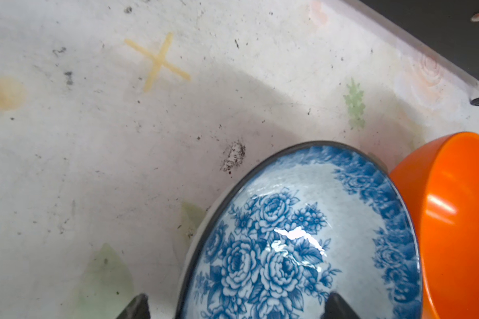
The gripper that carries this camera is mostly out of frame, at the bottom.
In the pointing direction, the distance still to close between the jaws and the orange bowl at pixel (467,242) is 3.2 inches.
In the photo, the blue-white floral bowl at pixel (280,250) is found to the right of the gripper.
The camera is separated from the blue-white floral bowl at pixel (280,250) by 5.7 inches.
The horizontal offset in the image from the tool tip to the orange bowl at pixel (467,242) is 6.3 inches right.
